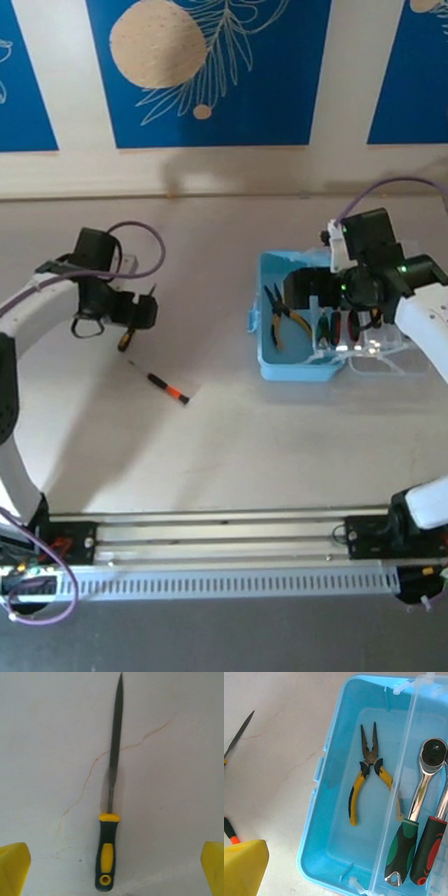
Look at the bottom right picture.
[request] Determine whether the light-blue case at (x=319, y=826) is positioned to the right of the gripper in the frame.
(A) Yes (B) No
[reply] (B)
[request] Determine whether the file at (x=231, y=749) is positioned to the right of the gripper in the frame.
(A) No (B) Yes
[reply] (A)
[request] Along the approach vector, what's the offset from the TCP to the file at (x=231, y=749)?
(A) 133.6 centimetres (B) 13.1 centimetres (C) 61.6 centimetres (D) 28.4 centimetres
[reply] (D)
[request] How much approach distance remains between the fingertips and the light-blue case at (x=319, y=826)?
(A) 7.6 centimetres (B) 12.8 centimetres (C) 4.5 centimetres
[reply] (B)
